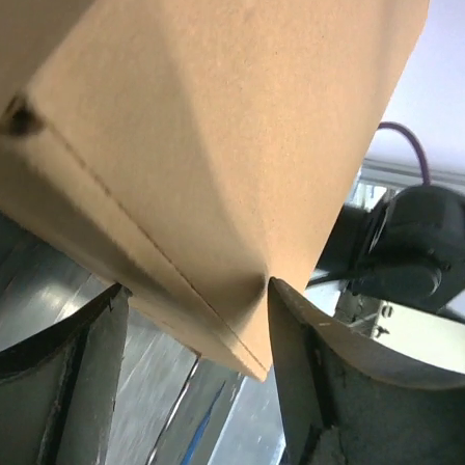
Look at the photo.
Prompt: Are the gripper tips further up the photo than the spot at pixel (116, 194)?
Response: no

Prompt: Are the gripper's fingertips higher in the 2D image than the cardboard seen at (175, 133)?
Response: no

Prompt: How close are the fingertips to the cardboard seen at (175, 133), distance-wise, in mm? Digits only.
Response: 72

